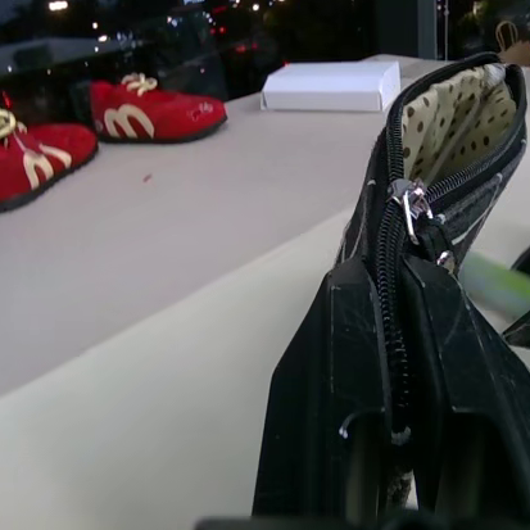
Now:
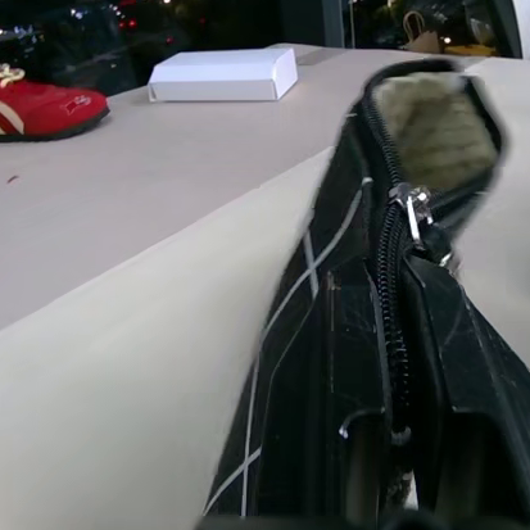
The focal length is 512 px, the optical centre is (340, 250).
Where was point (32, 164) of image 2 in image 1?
[156, 169]
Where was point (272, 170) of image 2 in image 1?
hidden
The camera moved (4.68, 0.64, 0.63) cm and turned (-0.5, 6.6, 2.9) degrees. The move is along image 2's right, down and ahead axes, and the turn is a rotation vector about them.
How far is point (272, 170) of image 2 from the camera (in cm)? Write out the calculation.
Same point in image 1: hidden, so can't triangulate
Depth by eye ≈ 42.0 cm
